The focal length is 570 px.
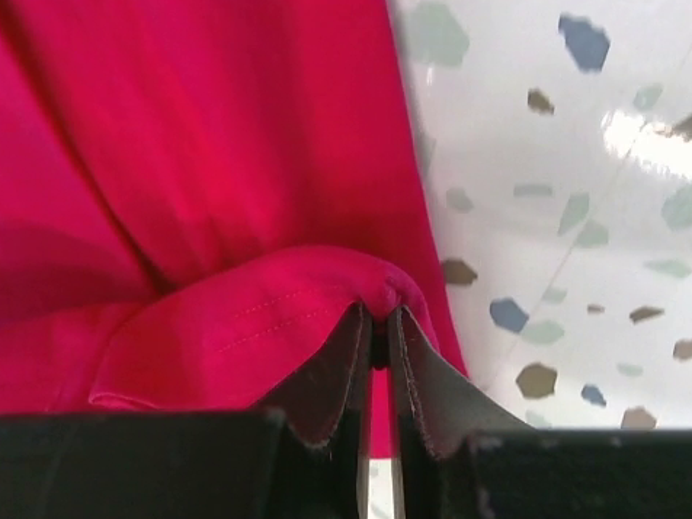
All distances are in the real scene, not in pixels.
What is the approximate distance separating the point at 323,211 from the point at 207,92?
1.88 inches

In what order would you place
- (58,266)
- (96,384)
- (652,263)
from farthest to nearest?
1. (58,266)
2. (96,384)
3. (652,263)

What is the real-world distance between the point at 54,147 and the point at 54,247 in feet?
0.156

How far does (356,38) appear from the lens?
145 mm

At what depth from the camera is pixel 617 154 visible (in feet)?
0.482

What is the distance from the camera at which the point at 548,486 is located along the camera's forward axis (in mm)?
31

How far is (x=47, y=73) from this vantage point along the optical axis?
7.02 inches

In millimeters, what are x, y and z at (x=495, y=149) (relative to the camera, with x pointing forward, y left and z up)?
(156, -42, 31)

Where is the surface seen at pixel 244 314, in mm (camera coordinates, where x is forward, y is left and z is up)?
(169, 29, -16)

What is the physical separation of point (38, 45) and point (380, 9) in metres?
0.105

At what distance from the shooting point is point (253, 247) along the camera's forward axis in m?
0.192

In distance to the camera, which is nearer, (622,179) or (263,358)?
(622,179)

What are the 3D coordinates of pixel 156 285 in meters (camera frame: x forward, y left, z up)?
(0.218, 0.070, -0.010)

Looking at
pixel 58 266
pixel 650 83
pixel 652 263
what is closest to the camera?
pixel 650 83

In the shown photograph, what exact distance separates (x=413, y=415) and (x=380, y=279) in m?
0.071

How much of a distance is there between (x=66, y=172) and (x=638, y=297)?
0.191 meters

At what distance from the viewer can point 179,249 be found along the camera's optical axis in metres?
0.204

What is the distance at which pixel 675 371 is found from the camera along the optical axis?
18.4 centimetres

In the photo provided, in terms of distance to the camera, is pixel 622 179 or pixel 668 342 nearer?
pixel 622 179

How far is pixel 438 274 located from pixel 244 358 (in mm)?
65

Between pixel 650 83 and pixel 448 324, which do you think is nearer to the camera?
pixel 650 83

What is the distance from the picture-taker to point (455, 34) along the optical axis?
14.1 cm

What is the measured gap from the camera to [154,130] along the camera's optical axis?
180 millimetres
